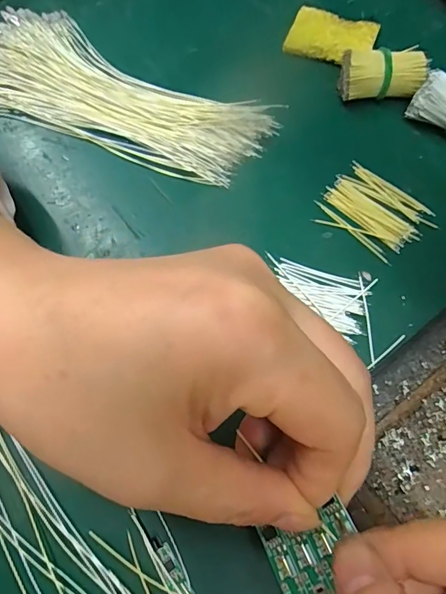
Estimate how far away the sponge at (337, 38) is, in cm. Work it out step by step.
Endpoints: (290, 28), (372, 48)
Actual span ≈ 5.5 cm
Span in the image = √((372 − 290)² + (48 − 28)²) = 84 px
Focal length ≈ 440 px
Distance = focal length × actual span ÷ span in the image = 440 × 5.5 ÷ 84 = 28.8 cm
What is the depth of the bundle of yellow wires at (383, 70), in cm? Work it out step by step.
Endpoints: (339, 77), (428, 71)
Actual span ≈ 5.2 cm
Span in the image = √((428 − 339)² + (77 − 71)²) = 89 px
Distance = focal length × actual span ÷ span in the image = 440 × 5.2 ÷ 89 = 25.7 cm
